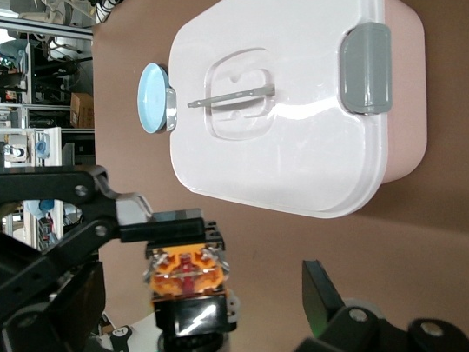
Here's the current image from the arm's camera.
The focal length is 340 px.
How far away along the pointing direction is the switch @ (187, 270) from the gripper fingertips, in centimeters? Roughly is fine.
2cm

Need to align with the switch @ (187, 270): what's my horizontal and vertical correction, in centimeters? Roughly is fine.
1cm left; 1cm down

